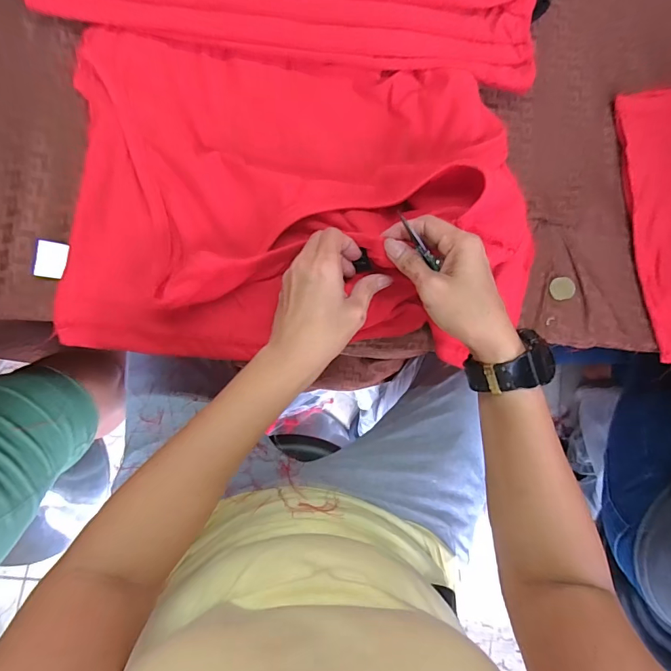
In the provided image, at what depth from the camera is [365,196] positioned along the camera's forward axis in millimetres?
404

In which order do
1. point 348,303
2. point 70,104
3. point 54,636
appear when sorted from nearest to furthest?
point 54,636
point 348,303
point 70,104

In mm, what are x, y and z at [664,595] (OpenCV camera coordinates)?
(422, 333, 523)

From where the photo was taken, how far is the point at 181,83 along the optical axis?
421 millimetres

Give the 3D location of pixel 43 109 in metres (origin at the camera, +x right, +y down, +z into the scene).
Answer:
(-0.287, -0.222, 0.400)

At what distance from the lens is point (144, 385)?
53.2cm

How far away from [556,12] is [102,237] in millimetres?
603

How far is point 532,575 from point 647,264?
0.383m

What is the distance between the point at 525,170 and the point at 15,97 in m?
0.550

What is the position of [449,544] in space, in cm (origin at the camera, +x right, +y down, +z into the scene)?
(13.6, 25.1, 48.9)

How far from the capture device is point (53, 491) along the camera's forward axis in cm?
86.3

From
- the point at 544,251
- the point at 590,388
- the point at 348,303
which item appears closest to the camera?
the point at 348,303

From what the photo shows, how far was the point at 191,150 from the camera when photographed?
15.81 inches

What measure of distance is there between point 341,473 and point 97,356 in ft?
1.264

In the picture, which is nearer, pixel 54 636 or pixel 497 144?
pixel 54 636

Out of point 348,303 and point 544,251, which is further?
point 544,251

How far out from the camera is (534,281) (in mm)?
473

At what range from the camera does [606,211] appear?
1.608 feet

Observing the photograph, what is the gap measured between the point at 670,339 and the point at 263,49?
0.567m

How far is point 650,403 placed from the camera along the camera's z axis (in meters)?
0.624

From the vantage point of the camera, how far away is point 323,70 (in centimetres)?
45.2

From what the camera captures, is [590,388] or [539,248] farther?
[590,388]

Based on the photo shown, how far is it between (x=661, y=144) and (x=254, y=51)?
0.499 meters
